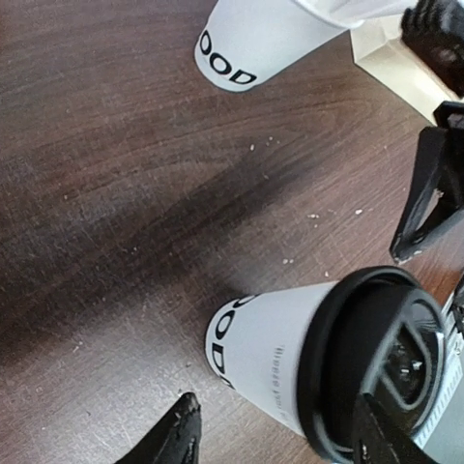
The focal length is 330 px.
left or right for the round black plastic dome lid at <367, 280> The round black plastic dome lid at <367, 280>? right.
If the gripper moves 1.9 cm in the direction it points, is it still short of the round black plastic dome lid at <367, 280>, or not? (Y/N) Y
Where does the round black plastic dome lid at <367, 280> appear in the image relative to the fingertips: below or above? In the image, the round black plastic dome lid at <367, 280> is above the fingertips.
